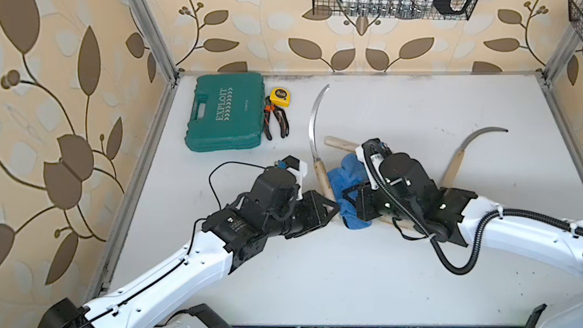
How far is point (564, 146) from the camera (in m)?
1.071
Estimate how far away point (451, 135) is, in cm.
109.0
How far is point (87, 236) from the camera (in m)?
0.874
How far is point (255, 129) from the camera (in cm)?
104.6
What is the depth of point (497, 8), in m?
1.082
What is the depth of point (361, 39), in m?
1.161
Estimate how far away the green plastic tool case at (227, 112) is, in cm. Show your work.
Real span ≈ 21.2 cm
Edges: (190, 112), (264, 112)
Apparent span = 264 - 190 = 74 px
Focal length ≈ 400 px
Depth = focal length × real span / apparent span = 400 × 21.2 / 74 = 114.6 cm
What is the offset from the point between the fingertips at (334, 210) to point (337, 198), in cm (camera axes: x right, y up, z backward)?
0.5, 2.4, -0.5
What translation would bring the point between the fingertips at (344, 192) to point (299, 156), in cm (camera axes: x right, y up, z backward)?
-9.0, 8.1, 5.1
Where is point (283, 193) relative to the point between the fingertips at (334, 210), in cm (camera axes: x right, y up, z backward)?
-8.1, 6.9, 17.3
